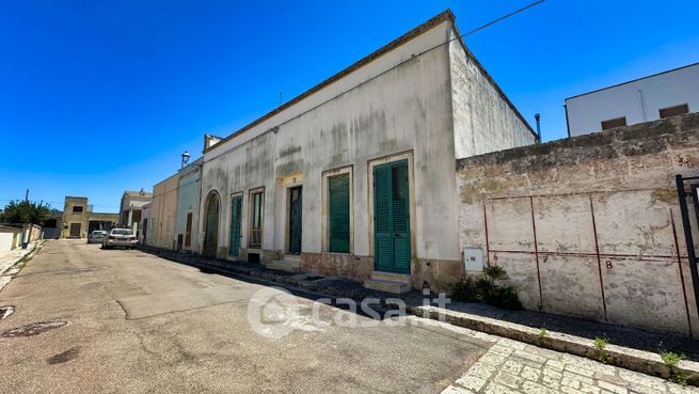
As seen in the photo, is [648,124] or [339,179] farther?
[339,179]

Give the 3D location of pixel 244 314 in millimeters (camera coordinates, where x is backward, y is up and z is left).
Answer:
(-5113, -2010, 1791)

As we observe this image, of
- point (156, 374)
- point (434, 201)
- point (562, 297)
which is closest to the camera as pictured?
point (156, 374)

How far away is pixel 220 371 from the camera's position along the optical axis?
3061 millimetres

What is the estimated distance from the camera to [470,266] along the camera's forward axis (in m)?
5.92

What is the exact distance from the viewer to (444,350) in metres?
3.73

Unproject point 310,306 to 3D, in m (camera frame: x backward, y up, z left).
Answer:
(-5.78, -2.13, 0.76)

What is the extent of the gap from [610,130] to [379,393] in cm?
497

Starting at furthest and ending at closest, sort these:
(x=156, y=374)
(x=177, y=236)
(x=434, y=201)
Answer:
(x=177, y=236)
(x=434, y=201)
(x=156, y=374)

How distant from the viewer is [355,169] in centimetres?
852

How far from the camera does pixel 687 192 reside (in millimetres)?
3953

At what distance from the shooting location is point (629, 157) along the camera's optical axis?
14.4 ft

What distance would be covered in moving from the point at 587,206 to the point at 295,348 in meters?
4.86

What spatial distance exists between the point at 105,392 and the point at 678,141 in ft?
23.7

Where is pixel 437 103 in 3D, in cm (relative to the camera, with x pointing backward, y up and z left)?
(-701, 220, -205)

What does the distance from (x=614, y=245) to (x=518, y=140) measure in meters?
7.91

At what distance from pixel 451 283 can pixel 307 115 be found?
728 centimetres

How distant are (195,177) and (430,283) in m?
17.0

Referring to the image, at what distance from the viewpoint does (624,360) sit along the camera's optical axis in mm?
3299

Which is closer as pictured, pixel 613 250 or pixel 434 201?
pixel 613 250

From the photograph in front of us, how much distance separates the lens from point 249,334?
4.12 meters

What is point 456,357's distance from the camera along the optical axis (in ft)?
11.6

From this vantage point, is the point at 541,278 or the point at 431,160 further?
the point at 431,160
